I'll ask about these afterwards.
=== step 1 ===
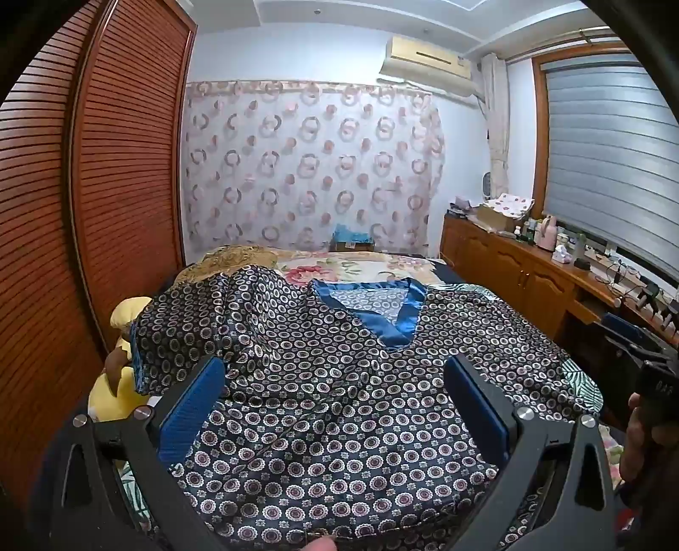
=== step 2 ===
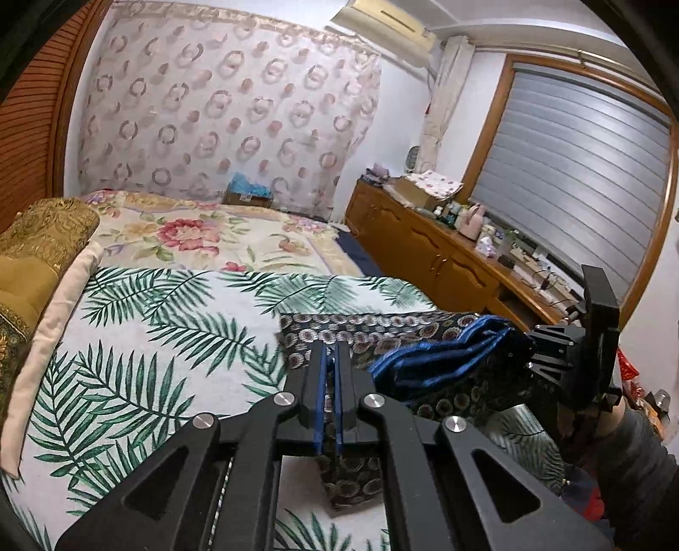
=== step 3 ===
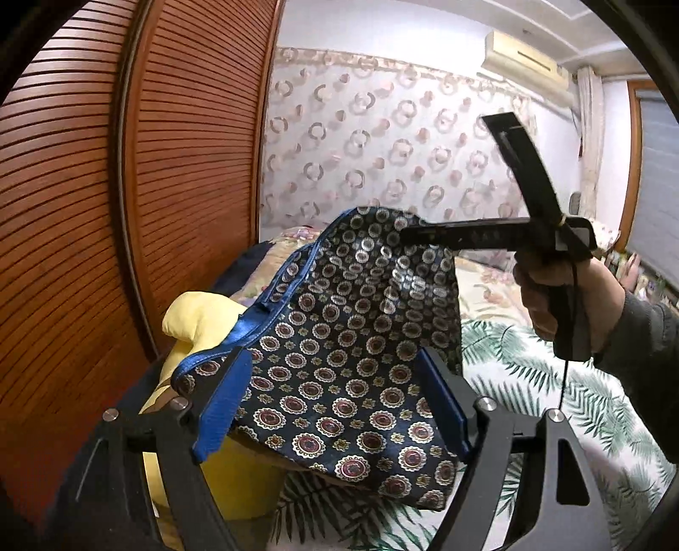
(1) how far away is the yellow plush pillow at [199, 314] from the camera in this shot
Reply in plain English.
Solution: That's 37.2 cm.
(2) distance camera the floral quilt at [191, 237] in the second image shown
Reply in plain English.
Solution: I'd estimate 86.9 cm.
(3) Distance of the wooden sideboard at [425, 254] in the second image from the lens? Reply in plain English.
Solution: I'd estimate 152.9 cm.
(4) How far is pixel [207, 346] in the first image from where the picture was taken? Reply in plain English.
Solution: Depth: 28.5 cm.
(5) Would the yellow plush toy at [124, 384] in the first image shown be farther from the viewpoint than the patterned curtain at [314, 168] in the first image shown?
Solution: no
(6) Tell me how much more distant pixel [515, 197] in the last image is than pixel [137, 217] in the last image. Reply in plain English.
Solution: 120.9 cm, approximately.
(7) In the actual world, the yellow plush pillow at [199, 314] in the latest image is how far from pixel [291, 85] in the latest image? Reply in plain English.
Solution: 198.5 cm
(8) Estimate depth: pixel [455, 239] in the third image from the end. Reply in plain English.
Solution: 212.2 cm.
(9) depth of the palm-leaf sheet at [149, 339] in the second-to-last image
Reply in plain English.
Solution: It's about 19.5 cm away.
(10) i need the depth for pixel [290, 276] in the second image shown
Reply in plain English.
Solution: Depth: 37.4 cm.
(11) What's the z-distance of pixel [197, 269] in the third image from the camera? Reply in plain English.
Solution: Maybe 77.1 cm.
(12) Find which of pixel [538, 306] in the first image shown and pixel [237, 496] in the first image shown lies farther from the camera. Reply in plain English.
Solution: Pixel [538, 306] in the first image shown is more distant.
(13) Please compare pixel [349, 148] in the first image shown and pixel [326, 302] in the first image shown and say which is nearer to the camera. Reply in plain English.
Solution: Looks like pixel [326, 302] in the first image shown.
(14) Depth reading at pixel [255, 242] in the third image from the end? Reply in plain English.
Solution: Maybe 217.9 cm.
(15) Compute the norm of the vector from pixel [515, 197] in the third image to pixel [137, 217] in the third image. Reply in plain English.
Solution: That's roughly 235.0 cm.
